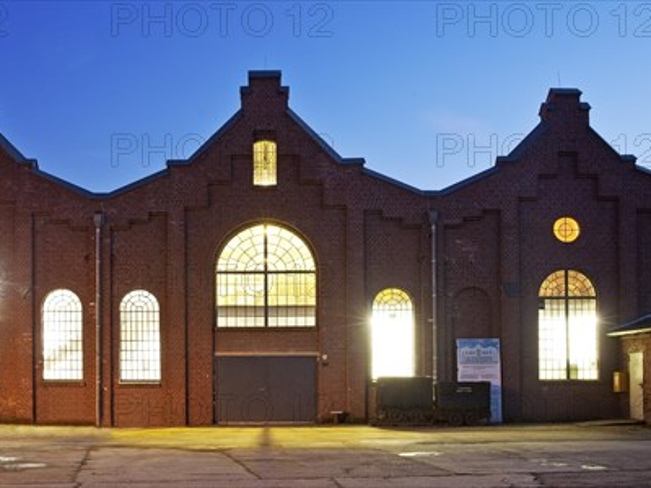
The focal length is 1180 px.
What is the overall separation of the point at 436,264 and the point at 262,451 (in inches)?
469

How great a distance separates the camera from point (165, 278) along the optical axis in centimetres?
3662

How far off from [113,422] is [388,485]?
17320 mm

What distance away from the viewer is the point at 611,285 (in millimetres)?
37651

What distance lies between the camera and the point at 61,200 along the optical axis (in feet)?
120

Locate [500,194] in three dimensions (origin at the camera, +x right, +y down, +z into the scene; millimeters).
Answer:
(5509, -1565, 37487)

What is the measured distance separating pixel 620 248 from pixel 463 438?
10185 mm

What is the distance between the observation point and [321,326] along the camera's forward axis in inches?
1440

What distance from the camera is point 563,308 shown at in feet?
124

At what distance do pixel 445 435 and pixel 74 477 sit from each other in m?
12.9

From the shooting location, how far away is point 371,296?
36984 millimetres

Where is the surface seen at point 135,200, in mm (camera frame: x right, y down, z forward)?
(-5934, -1351, 36699)

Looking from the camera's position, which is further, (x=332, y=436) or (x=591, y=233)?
(x=591, y=233)

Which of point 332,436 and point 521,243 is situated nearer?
point 332,436

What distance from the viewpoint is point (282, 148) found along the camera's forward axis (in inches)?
1450

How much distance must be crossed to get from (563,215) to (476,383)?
6.23 meters

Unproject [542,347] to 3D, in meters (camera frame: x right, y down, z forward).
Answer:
(6.84, 3.26, 37.52)

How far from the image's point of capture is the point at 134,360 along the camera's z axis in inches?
1440

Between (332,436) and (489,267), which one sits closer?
(332,436)

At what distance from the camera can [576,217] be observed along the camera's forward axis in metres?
37.8

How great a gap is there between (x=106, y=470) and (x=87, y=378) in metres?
13.8
